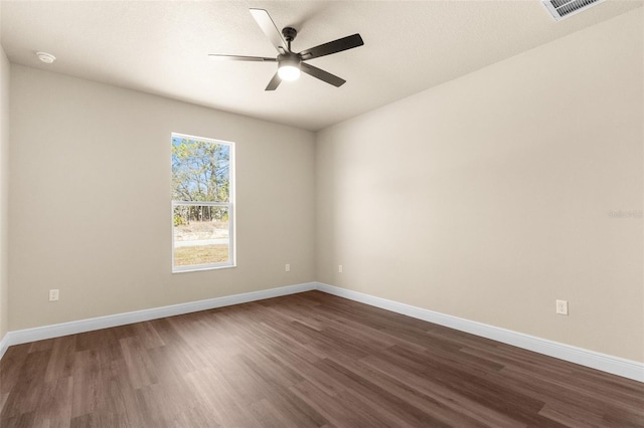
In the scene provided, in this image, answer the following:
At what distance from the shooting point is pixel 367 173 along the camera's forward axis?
4.57m

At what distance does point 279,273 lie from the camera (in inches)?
198

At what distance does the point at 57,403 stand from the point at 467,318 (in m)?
3.65

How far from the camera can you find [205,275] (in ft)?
14.0

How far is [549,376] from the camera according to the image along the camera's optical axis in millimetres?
2371

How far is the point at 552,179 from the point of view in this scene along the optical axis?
9.00 feet

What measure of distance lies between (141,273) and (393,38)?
3867 mm

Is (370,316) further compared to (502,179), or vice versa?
(370,316)

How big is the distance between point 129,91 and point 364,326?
4.04 meters

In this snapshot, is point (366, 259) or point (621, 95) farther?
point (366, 259)

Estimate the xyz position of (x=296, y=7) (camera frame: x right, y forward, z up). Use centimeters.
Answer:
(-20, 229, 158)

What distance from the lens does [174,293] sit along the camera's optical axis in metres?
3.99

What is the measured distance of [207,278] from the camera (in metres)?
4.28

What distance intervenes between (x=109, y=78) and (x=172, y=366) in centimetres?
317

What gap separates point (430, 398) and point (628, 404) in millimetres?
1306

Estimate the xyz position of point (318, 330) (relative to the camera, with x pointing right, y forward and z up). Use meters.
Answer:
(-0.04, 3.41, -1.33)

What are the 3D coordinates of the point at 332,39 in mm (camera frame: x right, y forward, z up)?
(95, 2699, 1577)

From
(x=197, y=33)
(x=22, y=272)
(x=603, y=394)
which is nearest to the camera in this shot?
(x=603, y=394)

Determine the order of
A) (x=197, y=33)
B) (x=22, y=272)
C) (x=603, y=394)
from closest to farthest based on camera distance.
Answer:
(x=603, y=394) → (x=197, y=33) → (x=22, y=272)

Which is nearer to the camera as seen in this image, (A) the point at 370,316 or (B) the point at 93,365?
(B) the point at 93,365

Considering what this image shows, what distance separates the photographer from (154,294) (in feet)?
12.6

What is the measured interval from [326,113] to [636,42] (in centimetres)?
328

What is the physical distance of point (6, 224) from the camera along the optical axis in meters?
2.94
